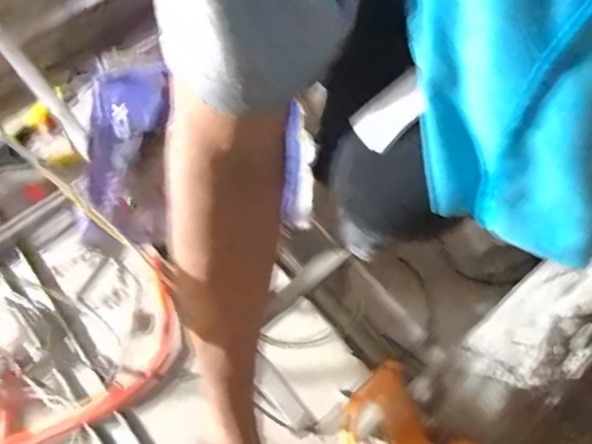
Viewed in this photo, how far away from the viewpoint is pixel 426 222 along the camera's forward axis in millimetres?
325

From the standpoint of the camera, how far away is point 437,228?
1.064 feet

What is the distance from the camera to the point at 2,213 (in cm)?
126.2

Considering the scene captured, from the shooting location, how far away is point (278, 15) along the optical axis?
0.761 ft

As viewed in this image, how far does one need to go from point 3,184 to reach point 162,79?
702 mm

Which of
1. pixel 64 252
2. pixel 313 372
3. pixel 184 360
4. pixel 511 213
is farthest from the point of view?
pixel 64 252

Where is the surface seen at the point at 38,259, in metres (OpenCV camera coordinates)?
(-0.530, 0.082, 1.142)

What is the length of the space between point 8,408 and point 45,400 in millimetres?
53

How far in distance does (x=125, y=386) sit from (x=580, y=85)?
2.987ft

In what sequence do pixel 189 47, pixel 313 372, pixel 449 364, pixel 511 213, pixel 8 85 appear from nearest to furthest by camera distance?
1. pixel 511 213
2. pixel 189 47
3. pixel 449 364
4. pixel 313 372
5. pixel 8 85

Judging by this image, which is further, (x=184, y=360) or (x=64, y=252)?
(x=64, y=252)

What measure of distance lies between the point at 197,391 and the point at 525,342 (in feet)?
1.899

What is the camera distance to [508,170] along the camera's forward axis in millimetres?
212

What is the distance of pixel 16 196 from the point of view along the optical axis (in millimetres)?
1294

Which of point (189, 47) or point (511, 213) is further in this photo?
point (189, 47)

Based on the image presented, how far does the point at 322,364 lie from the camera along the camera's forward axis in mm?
871

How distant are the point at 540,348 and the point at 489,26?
22.14 inches

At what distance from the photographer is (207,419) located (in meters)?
0.895

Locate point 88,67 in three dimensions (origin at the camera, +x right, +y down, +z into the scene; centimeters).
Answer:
(-50.4, -38.6, 135.3)

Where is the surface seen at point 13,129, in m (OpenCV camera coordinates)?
(-0.649, -0.215, 1.296)

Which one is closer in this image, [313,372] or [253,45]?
[253,45]

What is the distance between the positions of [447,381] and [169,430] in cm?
50.2

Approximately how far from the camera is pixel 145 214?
2.296 feet
